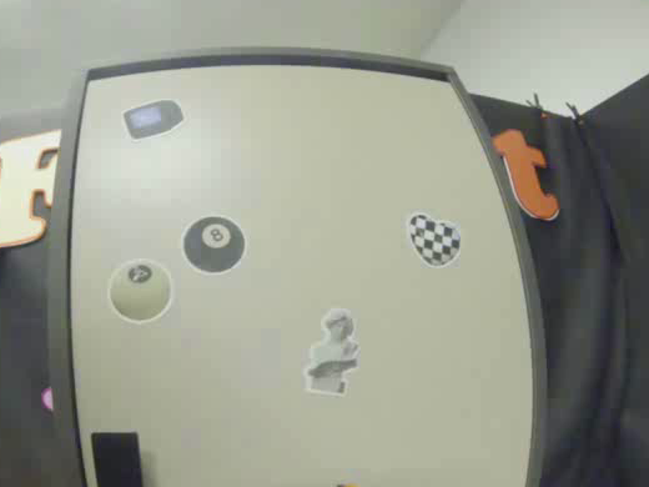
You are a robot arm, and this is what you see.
Q: Can you see a tall pale cabinet? Return a boolean.
A: True
Q: Check which of the surface at (316, 164) and the surface at (303, 413) is farther from the camera.
A: surface at (316, 164)
